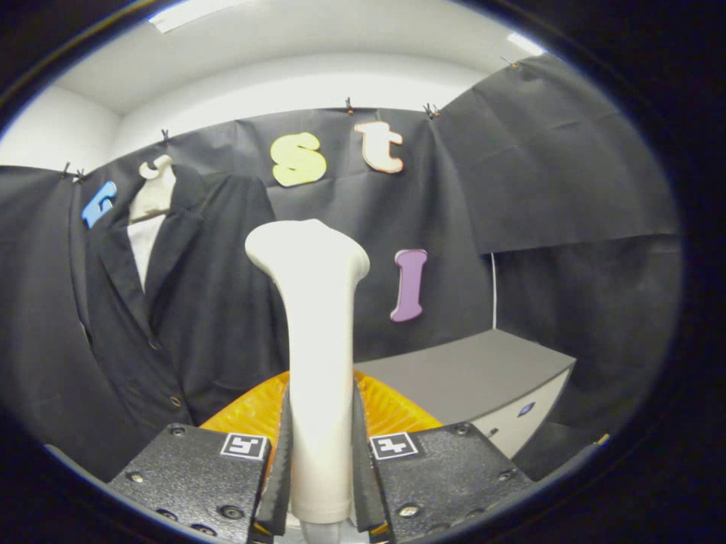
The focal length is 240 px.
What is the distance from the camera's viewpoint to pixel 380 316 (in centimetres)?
65.8

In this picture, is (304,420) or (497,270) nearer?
(304,420)

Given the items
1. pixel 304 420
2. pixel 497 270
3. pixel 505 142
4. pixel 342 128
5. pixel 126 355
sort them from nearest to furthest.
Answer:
1. pixel 304 420
2. pixel 126 355
3. pixel 505 142
4. pixel 342 128
5. pixel 497 270

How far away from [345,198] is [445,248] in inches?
13.17

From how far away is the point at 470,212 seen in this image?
694mm

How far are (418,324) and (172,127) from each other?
1092mm

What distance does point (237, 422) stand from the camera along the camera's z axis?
6.9 centimetres

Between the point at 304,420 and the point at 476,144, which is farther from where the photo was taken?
the point at 476,144

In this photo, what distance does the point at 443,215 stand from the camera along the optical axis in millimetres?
689

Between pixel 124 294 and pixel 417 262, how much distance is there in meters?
0.674

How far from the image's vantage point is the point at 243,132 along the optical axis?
19.77 inches

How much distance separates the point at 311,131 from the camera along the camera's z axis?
0.553m

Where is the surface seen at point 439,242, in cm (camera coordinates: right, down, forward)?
(22.8, -9.7, 68.9)

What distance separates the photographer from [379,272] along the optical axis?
649 mm

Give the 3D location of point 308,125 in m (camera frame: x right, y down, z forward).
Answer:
(-0.131, -0.471, 0.549)

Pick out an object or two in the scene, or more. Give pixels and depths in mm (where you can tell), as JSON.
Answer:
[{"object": "grey counter", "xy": [477, 378]}, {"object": "dark jacket", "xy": [190, 317]}, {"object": "garment steamer", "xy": [312, 340], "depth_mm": 115}, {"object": "white shirt", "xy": [143, 253]}]

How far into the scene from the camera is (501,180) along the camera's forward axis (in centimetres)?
54.8

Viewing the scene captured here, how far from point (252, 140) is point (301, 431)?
27.60 inches
